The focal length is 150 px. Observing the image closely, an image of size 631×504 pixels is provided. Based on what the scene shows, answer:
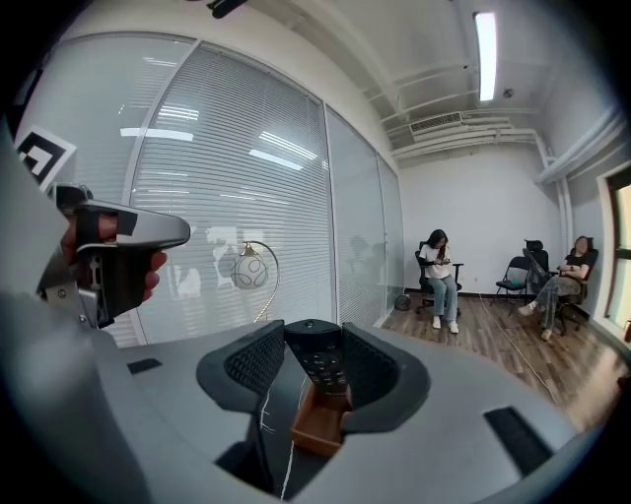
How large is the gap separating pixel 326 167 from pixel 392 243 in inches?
62.26

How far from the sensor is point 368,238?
4.747ft

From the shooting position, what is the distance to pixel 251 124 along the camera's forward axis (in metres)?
0.637

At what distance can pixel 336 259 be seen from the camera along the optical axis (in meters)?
1.041

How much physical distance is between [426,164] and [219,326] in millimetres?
3745

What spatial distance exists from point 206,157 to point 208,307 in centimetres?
63.6

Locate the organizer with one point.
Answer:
[319, 425]

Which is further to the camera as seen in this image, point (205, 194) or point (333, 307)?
point (333, 307)

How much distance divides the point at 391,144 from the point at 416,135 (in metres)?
0.654

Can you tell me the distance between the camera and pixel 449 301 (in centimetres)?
142.5

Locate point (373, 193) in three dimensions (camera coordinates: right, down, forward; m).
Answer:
(0.676, -0.660, 1.609)

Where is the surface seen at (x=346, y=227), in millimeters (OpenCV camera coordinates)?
(251, -177, 1168)

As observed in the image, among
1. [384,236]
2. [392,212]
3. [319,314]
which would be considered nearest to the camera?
[319,314]

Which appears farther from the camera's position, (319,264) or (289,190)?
(319,264)

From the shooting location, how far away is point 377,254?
1610 millimetres

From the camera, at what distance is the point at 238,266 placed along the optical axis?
0.434 m

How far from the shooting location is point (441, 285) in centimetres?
153.9

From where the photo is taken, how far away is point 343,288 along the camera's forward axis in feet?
3.662
